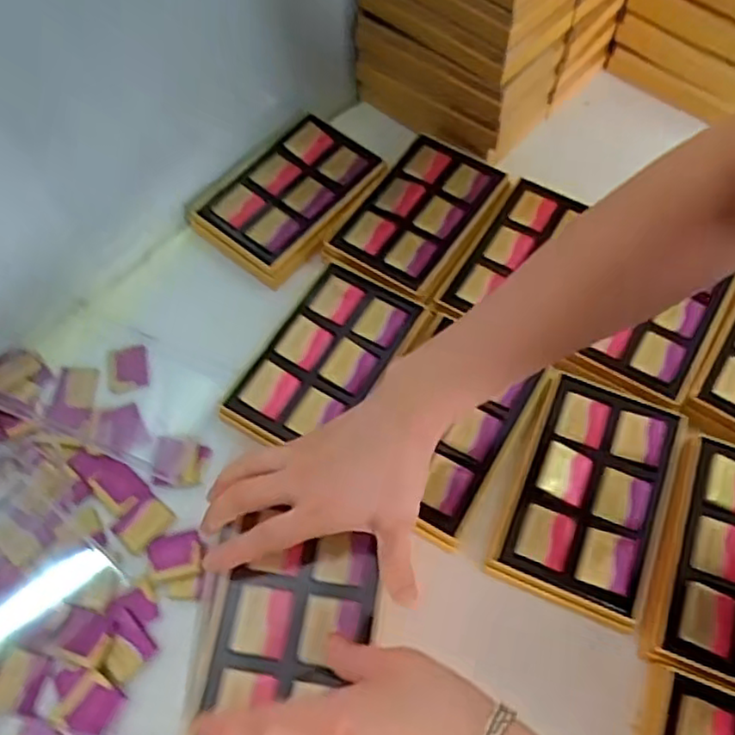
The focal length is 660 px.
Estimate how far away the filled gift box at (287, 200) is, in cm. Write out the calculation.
Opposite edges: (340, 132), (231, 259)
True span ≈ 15.6 cm
Span in pixels = √((340 - 231)² + (259 - 132)²) = 167 px
Depth = focal length × true span / span in pixels = 660 × 15.6 / 167 = 61.7 cm
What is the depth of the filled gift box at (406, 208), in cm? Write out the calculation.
Opposite edges: (461, 152), (373, 277)
True span ≈ 14.0 cm
Span in pixels = √((461 - 373)² + (277 - 152)²) = 153 px
Depth = focal length × true span / span in pixels = 660 × 14.0 / 153 = 60.4 cm
